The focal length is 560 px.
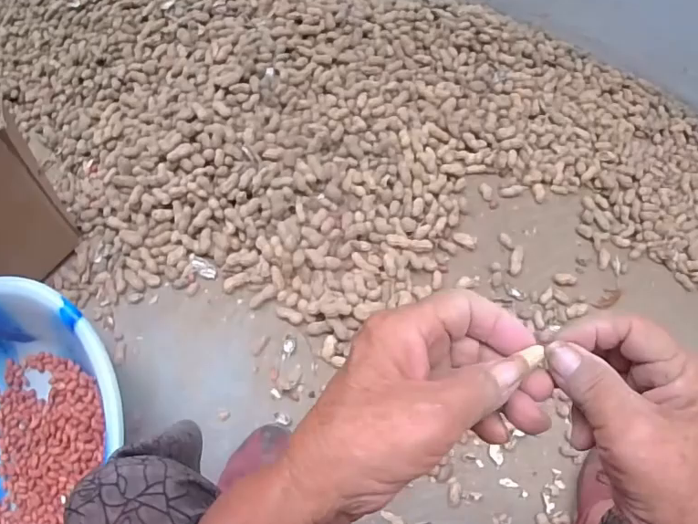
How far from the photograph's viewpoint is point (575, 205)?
0.823 metres

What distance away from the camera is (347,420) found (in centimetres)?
20.5

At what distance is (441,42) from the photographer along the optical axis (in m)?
0.877

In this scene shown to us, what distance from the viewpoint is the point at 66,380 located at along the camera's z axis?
65.6 cm

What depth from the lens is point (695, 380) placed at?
0.689 ft

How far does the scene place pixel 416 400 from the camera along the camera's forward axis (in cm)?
20.7

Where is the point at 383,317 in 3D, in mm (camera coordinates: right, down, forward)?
(14, 23, 234)

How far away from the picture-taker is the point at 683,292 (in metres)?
0.778

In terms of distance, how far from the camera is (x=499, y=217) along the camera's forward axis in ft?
2.655

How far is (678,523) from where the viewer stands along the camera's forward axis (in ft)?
0.633
